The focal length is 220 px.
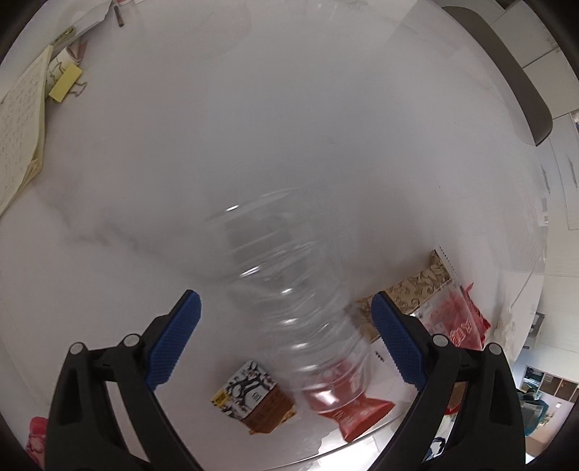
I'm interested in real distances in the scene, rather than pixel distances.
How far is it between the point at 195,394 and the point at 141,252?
12.3 cm

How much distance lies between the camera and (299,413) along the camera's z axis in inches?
5.91

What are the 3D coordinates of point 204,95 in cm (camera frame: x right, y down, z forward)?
(-6.7, -11.6, 14.9)

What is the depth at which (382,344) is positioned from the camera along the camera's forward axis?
161 millimetres

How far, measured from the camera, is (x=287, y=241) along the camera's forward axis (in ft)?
0.50

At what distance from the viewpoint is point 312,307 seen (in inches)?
6.07

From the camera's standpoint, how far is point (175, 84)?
146 millimetres

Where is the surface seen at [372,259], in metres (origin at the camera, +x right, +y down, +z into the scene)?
(0.067, 0.018, 0.161)

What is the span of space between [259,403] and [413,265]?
0.17 metres

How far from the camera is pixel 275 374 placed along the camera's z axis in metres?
0.15

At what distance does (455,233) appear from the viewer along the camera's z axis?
0.571ft

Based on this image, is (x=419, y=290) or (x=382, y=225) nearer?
(x=419, y=290)

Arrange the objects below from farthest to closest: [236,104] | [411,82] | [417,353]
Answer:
[411,82]
[236,104]
[417,353]

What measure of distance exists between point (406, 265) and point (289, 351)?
11.7cm

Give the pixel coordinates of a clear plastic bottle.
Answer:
(290, 304)

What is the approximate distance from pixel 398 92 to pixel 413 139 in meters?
0.06

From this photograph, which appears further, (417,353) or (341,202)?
(341,202)

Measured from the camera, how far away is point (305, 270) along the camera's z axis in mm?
154

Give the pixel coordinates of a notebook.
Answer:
[18, 120]
